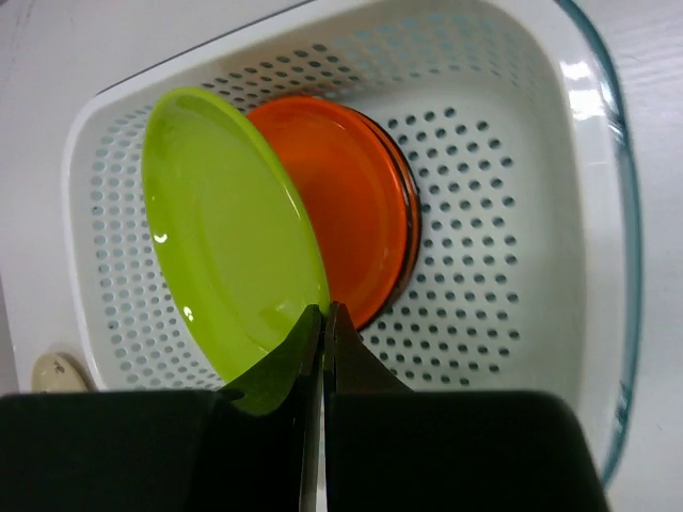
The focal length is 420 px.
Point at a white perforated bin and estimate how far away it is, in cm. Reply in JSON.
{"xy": [489, 93], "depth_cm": 22.1}
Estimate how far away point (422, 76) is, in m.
0.229
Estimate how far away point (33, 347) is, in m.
0.588
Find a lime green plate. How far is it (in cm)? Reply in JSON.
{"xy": [236, 245], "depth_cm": 19.4}
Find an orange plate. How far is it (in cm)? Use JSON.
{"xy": [339, 168], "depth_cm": 24.5}
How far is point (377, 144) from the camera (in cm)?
22.6
